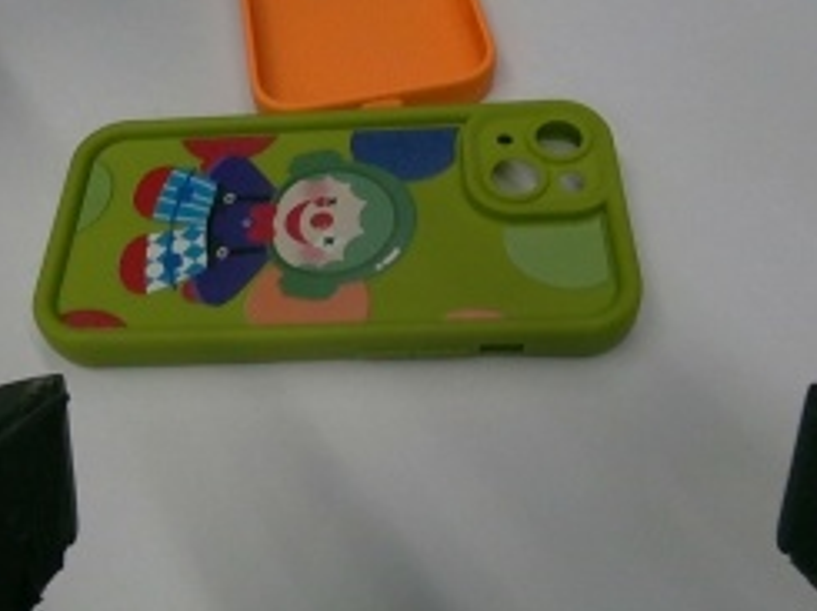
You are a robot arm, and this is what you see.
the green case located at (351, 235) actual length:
15.0 cm
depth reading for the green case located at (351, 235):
18.8 cm
